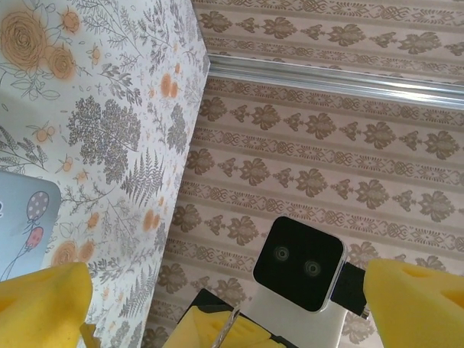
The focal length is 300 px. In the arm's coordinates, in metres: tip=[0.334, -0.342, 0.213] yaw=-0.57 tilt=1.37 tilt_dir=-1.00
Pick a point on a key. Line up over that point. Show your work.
Key: pixel (224, 333)
Going straight down, the gripper lands: left of the picture
Error right in the picture ≈ -0.012 m, ignoring height (the point only appears right of the landing spot because of the viewpoint)
Error up in the picture ≈ -0.024 m
Picture right, in the arm's axes = (cos(yaw), sin(yaw)) = (cos(-0.57), sin(-0.57)) = (0.842, -0.540)
Picture up, in the arm's axes = (-sin(yaw), cos(yaw)) = (0.540, 0.842)
Move = error right × picture right + error up × picture up = -0.012 × (0.842, -0.540) + (-0.024) × (0.540, 0.842) = (-0.023, -0.014) m
New position = tip + move = (0.334, -0.342) + (-0.023, -0.014) = (0.311, -0.356) m
Length of the move = √((-0.023)² + (-0.014)²) = 0.027 m
Already lined up (within 0.02 m)? 0.027 ≥ 0.02, so no
